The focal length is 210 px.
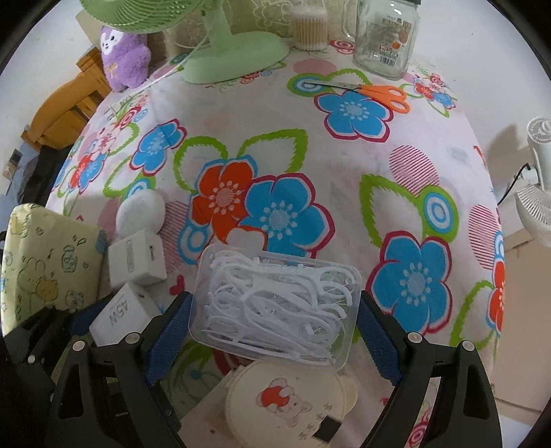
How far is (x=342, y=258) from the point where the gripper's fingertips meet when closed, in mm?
51

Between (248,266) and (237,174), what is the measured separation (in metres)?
0.092

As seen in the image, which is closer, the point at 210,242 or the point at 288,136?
the point at 210,242

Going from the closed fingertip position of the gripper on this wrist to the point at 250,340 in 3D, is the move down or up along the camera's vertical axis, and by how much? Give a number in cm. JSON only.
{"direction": "down", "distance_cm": 1.9}

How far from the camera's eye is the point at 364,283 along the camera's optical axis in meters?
0.133

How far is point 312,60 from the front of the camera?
22.0cm

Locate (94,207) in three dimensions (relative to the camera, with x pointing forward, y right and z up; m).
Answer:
(0.193, -0.224, 0.035)

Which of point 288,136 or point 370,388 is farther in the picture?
point 288,136

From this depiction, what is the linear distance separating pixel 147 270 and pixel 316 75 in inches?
10.89

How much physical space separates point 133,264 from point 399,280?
0.196 m

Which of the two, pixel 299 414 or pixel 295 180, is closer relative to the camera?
pixel 299 414

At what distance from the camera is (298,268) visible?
0.360 ft

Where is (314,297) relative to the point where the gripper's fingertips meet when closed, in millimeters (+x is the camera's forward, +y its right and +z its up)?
(-26, 19, 5)

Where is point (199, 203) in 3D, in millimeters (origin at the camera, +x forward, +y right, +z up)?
(168, -63, 27)

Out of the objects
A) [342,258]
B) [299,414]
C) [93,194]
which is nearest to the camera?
[299,414]

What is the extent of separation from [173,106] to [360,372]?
0.348 metres

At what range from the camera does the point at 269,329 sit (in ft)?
0.334

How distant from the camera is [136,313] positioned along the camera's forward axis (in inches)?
4.51

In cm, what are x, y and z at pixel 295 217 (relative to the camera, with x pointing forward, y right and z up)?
(15.3, 1.5, 1.4)

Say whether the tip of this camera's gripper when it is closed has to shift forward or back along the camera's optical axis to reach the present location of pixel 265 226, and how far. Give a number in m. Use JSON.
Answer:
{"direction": "forward", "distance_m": 0.025}

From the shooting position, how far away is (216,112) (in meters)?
0.203

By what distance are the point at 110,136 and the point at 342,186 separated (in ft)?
1.143

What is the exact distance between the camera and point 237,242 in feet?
0.504

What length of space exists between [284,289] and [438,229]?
13.6 centimetres

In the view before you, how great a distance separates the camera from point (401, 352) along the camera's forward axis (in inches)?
2.38

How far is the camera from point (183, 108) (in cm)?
21.8

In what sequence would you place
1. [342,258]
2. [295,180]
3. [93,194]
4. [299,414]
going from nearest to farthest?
[299,414], [342,258], [295,180], [93,194]
